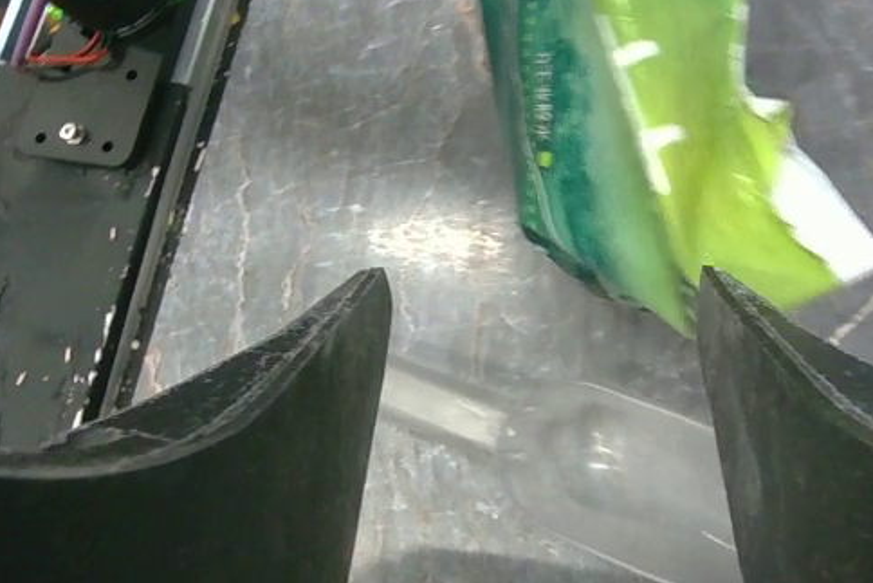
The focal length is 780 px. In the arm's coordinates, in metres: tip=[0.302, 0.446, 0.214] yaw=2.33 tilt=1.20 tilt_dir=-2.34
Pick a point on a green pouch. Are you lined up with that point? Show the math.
Green pouch: at (670, 181)
Going straight down, the gripper lands at: (593, 377)
Error right in the picture ≈ 0.026 m
Error up in the picture ≈ 0.023 m
Picture right, in the arm's axes = (cos(yaw), sin(yaw)) = (cos(2.33), sin(2.33)) = (-0.688, 0.725)
Picture up, in the arm's axes = (-sin(yaw), cos(yaw)) = (-0.725, -0.688)
Move = error right * picture right + error up * picture up = 0.026 * (-0.688, 0.725) + 0.023 * (-0.725, -0.688) = (-0.035, 0.003) m
Target = tip + move = (0.302, 0.446) + (-0.035, 0.003) = (0.267, 0.449) m
Length of the move = sqrt((-0.035)^2 + 0.003^2) = 0.035 m
Lined up (within 0.02 m)? 0.035 >= 0.02, so no
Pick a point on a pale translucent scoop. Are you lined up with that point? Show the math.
Pale translucent scoop: at (610, 461)
Going straight down, the gripper lands at: (593, 377)
Error right in the picture ≈ 0.007 m
Error up in the picture ≈ -0.034 m
Picture right, in the arm's axes = (cos(yaw), sin(yaw)) = (cos(2.33), sin(2.33)) = (-0.688, 0.725)
Picture up, in the arm's axes = (-sin(yaw), cos(yaw)) = (-0.725, -0.688)
Move = error right * picture right + error up * picture up = 0.007 * (-0.688, 0.725) + (-0.034) * (-0.725, -0.688) = (0.020, 0.028) m
Target = tip + move = (0.302, 0.446) + (0.020, 0.028) = (0.322, 0.474) m
Length of the move = sqrt(0.020^2 + 0.028^2) = 0.034 m
Lined up (within 0.02 m)? 0.034 >= 0.02, so no
